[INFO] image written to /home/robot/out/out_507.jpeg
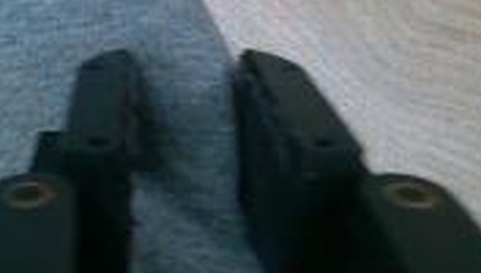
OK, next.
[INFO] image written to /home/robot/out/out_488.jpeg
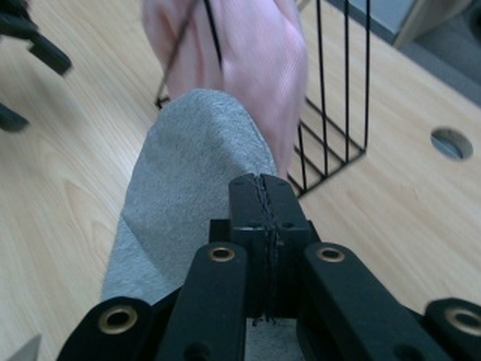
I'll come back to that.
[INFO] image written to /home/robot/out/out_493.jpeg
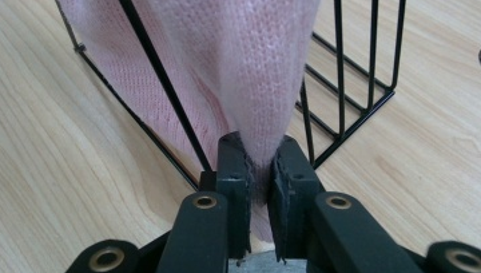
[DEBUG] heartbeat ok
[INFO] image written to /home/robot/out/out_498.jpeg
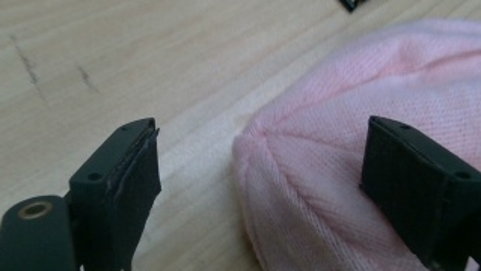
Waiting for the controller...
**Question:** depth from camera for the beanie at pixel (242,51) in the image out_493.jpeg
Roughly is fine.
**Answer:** Around 7 cm

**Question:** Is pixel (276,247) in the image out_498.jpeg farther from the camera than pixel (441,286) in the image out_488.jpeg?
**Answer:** No

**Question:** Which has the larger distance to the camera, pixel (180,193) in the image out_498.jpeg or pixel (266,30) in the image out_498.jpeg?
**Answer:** Pixel (266,30) in the image out_498.jpeg

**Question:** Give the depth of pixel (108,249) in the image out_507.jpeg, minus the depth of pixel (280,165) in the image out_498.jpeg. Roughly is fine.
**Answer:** -4 cm

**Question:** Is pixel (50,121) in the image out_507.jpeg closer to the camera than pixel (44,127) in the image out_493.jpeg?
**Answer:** Yes

